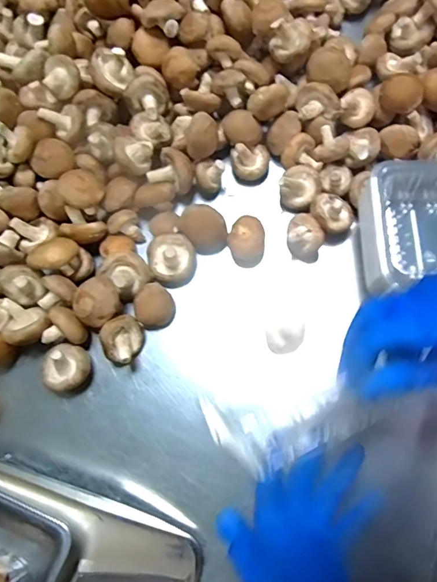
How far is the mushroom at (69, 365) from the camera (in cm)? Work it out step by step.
Opposite edges: (66, 343), (66, 394)
Physical size ≈ 5.1 cm
Size in the image = 394 - 343 = 51 px
Focal length ≈ 440 px
Distance from the camera = focal length · physical size / size in the image = 440 · 5.1 / 51 = 44.0 cm
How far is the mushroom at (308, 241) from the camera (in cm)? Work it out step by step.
Opposite edges: (305, 213), (305, 263)
Physical size ≈ 5.5 cm
Size in the image = 263 - 213 = 50 px
Distance from the camera = focal length · physical size / size in the image = 440 · 5.5 / 50 = 48.4 cm
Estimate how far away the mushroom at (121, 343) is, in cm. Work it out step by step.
Opposite edges: (122, 314), (122, 366)
Physical size ≈ 5.2 cm
Size in the image = 366 - 314 = 52 px
Distance from the camera = focal length · physical size / size in the image = 440 · 5.2 / 52 = 44.0 cm
